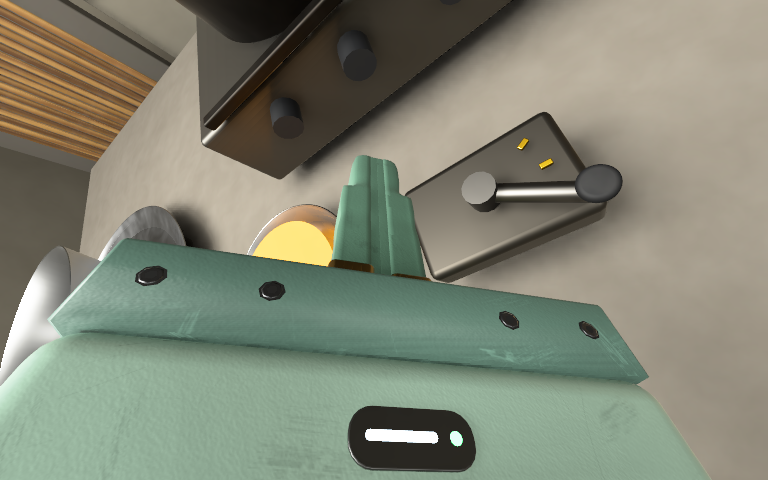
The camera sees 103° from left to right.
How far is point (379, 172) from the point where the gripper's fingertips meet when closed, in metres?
0.017

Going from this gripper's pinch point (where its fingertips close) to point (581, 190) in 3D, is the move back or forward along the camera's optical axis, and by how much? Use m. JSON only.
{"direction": "forward", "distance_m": 0.055}

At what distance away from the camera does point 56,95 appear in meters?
1.105

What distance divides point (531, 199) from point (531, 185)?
0.011 metres

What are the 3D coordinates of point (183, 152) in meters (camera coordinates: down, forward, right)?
(-0.230, 0.812, -0.528)

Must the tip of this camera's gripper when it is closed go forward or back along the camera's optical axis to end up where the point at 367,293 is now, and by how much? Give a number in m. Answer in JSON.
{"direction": "back", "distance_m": 0.085}

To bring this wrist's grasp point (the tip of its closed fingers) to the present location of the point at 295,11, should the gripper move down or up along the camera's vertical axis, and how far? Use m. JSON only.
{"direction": "up", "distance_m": 0.198}

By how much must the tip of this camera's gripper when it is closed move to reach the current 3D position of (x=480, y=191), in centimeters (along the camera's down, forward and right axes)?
(-0.8, 9.9, 8.4)

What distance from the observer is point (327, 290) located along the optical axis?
2.44 inches

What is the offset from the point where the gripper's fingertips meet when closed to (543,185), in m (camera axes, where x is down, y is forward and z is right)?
(-0.010, 0.081, 0.125)

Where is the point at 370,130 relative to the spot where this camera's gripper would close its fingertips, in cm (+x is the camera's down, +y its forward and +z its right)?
(-13.2, 31.0, -1.4)

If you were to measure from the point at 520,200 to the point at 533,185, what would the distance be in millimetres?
14

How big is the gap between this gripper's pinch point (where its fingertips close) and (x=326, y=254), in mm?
232

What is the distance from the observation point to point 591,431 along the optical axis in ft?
0.172

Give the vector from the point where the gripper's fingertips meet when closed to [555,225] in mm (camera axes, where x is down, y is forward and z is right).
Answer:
(20, 88, 138)

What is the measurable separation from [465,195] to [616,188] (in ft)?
0.327

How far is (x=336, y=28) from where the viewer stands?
314mm

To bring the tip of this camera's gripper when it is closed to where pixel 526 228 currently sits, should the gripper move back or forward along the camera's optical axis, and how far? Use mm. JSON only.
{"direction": "forward", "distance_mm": 97}

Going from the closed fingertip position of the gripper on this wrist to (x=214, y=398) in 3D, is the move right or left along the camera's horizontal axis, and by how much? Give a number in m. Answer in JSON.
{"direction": "left", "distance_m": 0.017}

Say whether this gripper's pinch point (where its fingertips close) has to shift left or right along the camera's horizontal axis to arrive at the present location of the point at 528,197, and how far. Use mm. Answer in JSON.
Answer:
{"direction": "right", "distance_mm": 116}
